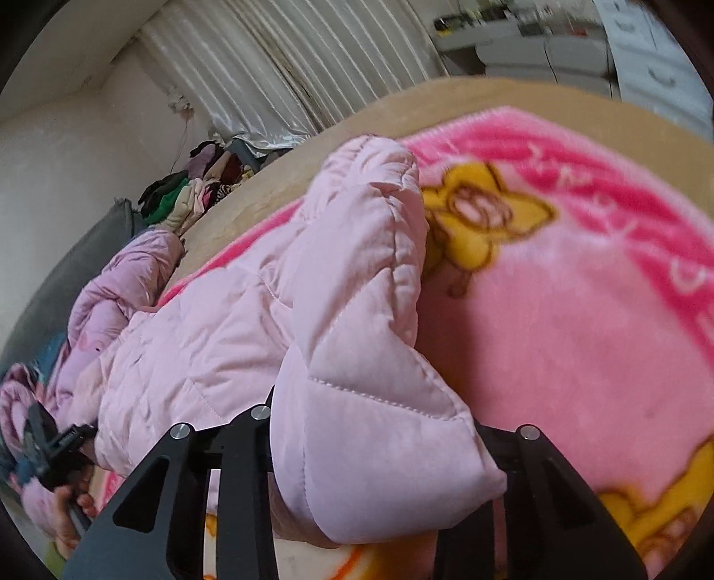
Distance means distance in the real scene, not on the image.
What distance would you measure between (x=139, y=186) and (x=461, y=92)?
2675 millimetres

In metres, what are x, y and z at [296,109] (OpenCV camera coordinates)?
(-0.510, -1.588, 1.948)

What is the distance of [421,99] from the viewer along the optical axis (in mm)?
780

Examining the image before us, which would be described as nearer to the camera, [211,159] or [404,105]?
[404,105]

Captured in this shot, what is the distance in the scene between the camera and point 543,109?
33.0 centimetres

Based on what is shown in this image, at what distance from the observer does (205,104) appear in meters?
1.793

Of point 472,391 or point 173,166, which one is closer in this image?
point 472,391

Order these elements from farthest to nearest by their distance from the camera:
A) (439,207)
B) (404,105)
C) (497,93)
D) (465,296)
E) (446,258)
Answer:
1. (404,105)
2. (497,93)
3. (439,207)
4. (446,258)
5. (465,296)

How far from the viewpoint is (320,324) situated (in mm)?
87

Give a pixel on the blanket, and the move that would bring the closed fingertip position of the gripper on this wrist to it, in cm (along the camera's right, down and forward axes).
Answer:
[580,335], offset (14.4, -1.0, 0.1)

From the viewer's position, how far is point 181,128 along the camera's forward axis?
191.9cm

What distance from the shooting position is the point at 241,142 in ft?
6.830

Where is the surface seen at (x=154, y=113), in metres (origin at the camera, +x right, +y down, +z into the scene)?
(-2.028, -1.812, 1.741)

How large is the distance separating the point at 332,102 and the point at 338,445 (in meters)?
2.578

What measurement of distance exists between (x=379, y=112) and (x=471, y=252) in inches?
37.69

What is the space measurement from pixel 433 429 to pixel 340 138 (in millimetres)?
1021

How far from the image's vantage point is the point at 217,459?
6.3 centimetres

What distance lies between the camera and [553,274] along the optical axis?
16.6cm

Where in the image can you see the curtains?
[250,67]
